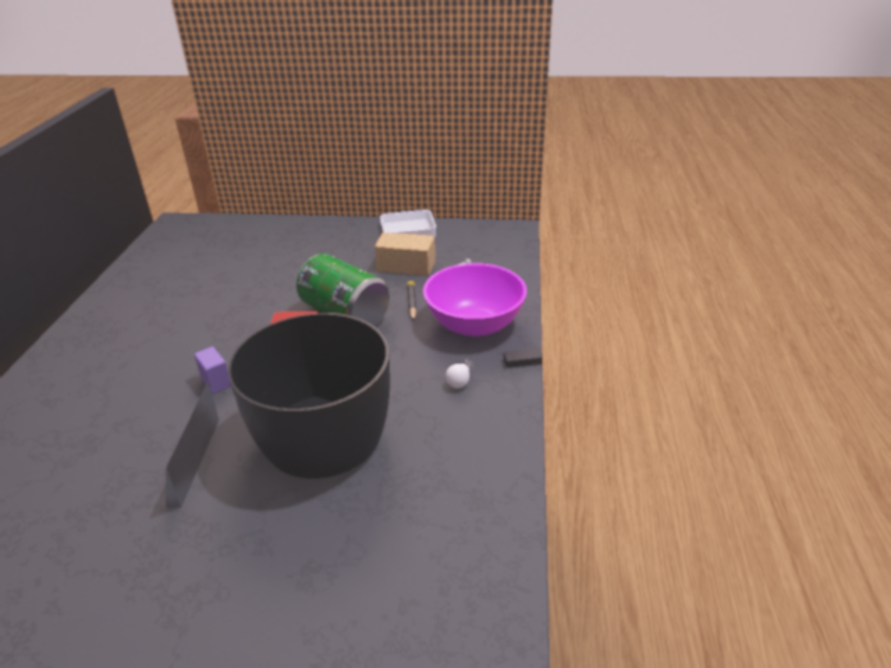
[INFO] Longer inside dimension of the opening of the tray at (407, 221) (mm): 80 millimetres
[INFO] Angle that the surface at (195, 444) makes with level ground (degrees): 90°
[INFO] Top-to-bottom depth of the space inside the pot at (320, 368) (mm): 103 millimetres
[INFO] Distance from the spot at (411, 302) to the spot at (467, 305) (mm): 76 millimetres
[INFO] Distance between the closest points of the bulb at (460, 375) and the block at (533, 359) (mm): 42 millimetres
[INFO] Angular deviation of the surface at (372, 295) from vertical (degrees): 0°
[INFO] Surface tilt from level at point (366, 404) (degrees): 88°
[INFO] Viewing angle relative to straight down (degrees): 54°
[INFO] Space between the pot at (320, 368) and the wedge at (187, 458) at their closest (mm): 45 millimetres
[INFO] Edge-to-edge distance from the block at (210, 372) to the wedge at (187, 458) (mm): 44 millimetres
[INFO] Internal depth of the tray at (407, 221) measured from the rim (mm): 15 millimetres
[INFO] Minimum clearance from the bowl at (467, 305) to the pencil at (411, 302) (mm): 30 millimetres
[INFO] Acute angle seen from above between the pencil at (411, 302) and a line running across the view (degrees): 85°
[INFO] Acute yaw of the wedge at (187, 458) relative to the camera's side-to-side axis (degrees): 88°
